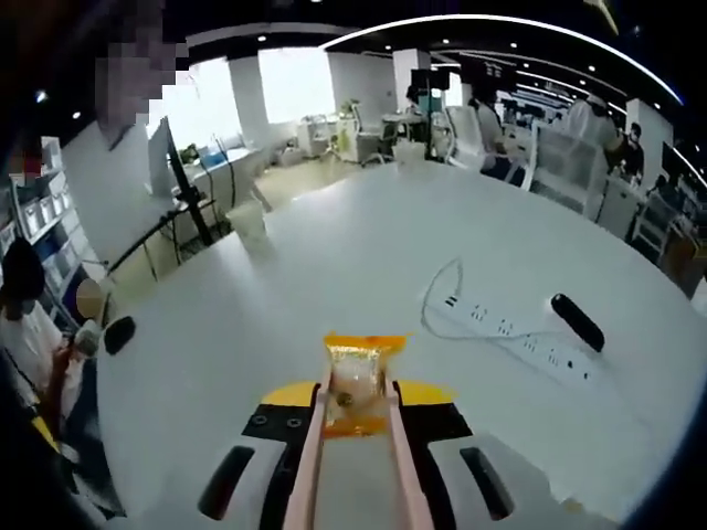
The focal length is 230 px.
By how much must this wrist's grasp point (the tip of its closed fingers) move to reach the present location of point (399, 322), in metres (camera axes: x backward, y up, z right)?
(-0.149, -0.004, 0.040)

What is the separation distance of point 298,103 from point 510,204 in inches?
187.97

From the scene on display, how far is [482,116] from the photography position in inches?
45.35

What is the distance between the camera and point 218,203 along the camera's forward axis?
69.65 inches

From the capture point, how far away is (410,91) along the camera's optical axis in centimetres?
281.6

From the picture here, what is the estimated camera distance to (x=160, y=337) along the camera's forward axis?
0.923 feet

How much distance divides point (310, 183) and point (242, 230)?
2759mm

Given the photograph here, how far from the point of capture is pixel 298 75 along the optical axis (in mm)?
3317

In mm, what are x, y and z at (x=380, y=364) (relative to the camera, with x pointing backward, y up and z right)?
(-126, -52, 13)

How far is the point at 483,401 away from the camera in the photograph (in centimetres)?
18.7

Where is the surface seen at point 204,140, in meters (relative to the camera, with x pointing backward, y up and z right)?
(-2.877, 2.249, -2.560)

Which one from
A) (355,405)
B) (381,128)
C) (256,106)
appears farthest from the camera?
(256,106)

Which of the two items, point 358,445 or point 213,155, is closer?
point 358,445

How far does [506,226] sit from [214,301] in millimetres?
572

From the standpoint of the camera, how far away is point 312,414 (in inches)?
2.87

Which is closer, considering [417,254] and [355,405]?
[355,405]

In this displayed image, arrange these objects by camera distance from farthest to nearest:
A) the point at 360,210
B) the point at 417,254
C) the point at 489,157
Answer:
the point at 489,157 > the point at 360,210 > the point at 417,254

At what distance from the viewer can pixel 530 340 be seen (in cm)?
22.5

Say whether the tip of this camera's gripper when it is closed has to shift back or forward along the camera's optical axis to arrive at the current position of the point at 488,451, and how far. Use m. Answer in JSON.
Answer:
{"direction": "back", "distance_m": 0.080}

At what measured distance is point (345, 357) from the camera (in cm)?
13.2

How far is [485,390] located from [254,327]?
291 millimetres

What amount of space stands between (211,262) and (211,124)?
4086 millimetres

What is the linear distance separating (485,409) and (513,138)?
242.7 cm

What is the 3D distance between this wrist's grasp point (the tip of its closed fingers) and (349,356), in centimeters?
1.8

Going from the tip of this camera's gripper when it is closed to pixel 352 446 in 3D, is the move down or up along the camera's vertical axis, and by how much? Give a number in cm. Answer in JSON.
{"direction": "down", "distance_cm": 10.3}

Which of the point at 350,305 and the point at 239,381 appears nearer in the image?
the point at 239,381

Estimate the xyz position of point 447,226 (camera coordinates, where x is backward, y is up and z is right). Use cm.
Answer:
(-42.7, 9.2, 17.7)
